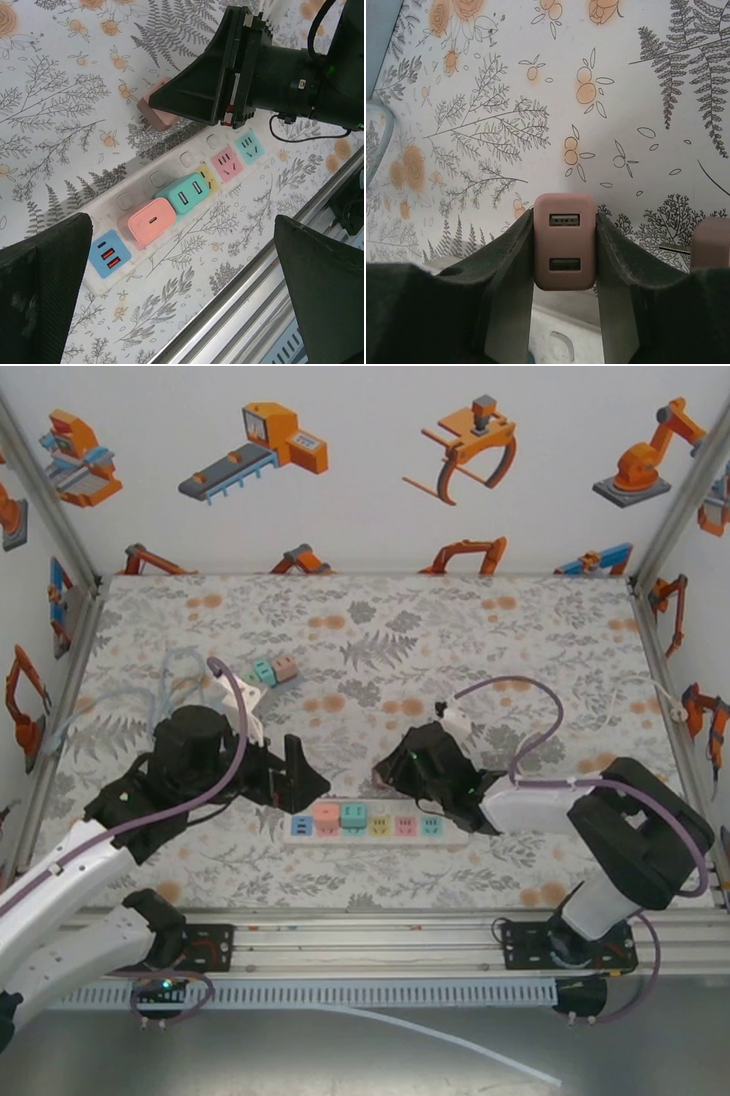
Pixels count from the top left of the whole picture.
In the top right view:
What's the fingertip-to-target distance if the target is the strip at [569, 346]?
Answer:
6.8 cm from the fingertips.
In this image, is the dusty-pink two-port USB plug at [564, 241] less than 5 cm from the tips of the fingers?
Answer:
Yes.
